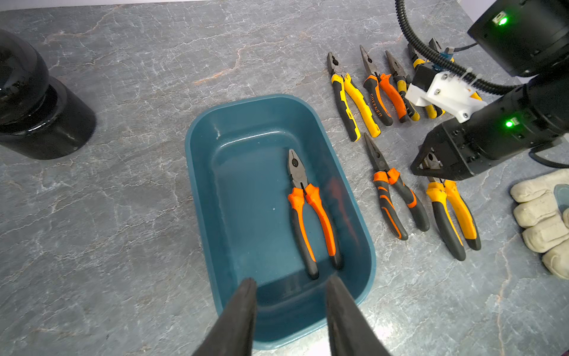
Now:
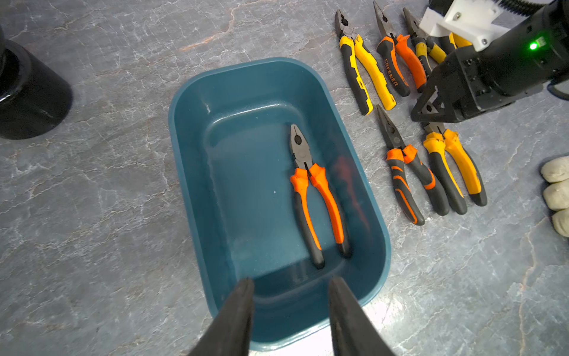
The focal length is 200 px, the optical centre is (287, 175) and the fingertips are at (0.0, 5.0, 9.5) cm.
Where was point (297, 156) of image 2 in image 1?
[294, 177]
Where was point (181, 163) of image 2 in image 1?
[195, 182]
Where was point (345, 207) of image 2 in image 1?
[337, 222]
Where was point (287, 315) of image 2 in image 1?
[285, 320]
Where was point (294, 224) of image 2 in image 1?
[291, 238]
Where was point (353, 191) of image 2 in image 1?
[343, 208]
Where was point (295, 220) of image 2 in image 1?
[292, 234]
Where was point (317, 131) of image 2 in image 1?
[312, 155]
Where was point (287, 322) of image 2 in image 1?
[285, 325]
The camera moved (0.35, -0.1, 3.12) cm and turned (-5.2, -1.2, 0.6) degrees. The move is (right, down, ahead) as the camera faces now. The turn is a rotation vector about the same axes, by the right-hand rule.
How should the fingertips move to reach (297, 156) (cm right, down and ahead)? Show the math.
In image 1: (294, 177)
Lens distortion: small
Corrected for the turn = (294, 177) rotated by (5.2, 1.2, -0.6) degrees = (298, 159)
Parallax in y = 159 − 156 = 3 px, too small to triangulate
Estimated depth ≈ 25.0 cm
Right of the camera = (x − centre x) × depth / focal length = (297 − 287) × 25.0 / 200 = 1.2 cm
Down from the camera = (y − centre y) × depth / focal length = (156 − 175) × 25.0 / 200 = -2.4 cm
From the fingertips = (right, down, depth) − fingertips = (1.2, -2.4, 25.0) − (0.0, 5.0, 9.5) = (1.2, -7.4, 15.5) cm
If I closed now, would that point be between the fingertips? no
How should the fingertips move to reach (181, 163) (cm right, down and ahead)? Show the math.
In image 1: (195, 182)
Lens distortion: small
Corrected for the turn = (195, 182) rotated by (5.2, 1.2, -0.6) degrees = (200, 165)
Parallax in x = 200 − 181 = 19 px
Pixels from centre = 200 − 287 = -87 px
Depth = (focal length × move right − pixels from centre × move ahead) / parallax = (200 × 0.35 − (-87) × 3.12) / 19 = (70 − (-271.44)) / 19 = 341.44 / 19 = 18.0 cm
Right of the camera = (x − centre x) × depth / focal length = (181 − 287) × 18.0 / 200 = -9.5 cm
Down from the camera = (y − centre y) × depth / focal length = (163 − 175) × 18.0 / 200 = -1.1 cm
From the fingertips = (right, down, depth) − fingertips = (-9.5, -1.1, 18.0) − (0.0, 5.0, 9.5) = (-9.5, -6.1, 8.5) cm
If I closed now, would that point be between the fingertips? no
